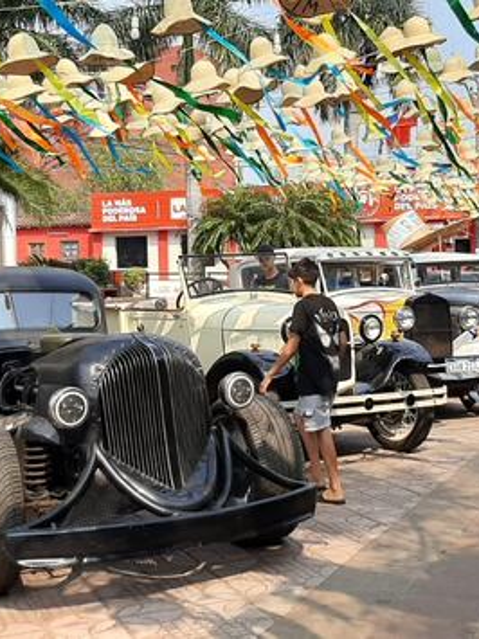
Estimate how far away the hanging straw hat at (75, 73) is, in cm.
844.5
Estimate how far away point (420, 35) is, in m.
6.973
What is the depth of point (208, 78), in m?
7.922
